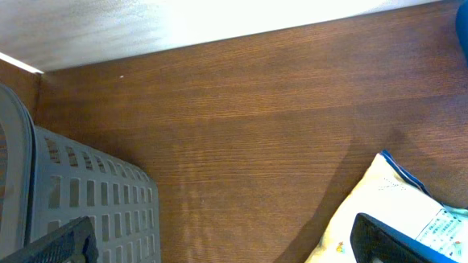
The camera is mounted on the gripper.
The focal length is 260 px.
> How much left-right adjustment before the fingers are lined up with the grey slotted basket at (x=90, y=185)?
14.6 cm left.
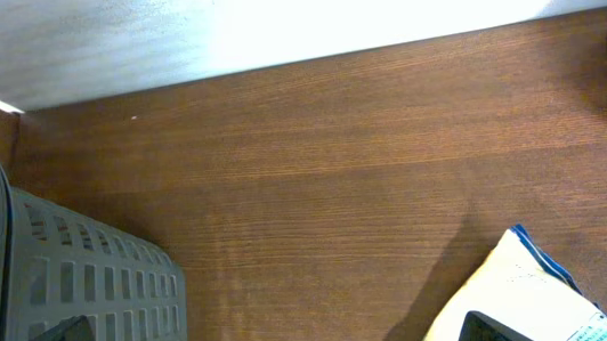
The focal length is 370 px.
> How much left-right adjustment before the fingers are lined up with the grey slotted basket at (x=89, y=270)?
15.0 cm left.
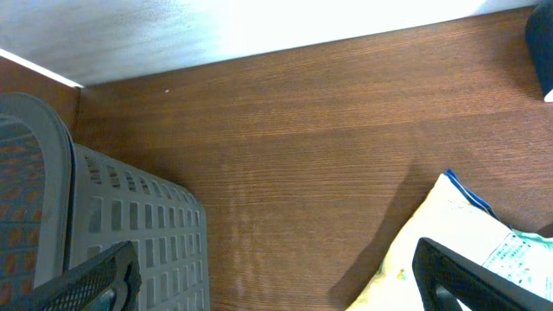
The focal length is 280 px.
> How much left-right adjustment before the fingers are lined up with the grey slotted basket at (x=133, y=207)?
15.0 cm left.
